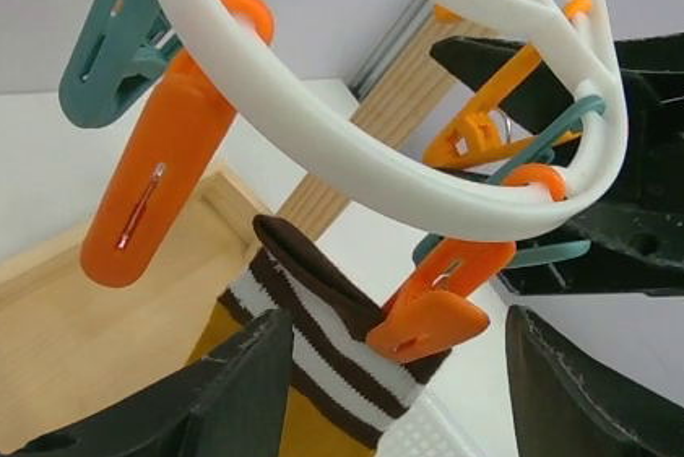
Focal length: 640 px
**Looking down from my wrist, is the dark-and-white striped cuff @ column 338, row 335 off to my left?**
Yes

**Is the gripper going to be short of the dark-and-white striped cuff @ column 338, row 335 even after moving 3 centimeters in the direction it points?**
No

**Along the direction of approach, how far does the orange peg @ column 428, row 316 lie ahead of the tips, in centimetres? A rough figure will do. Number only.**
1

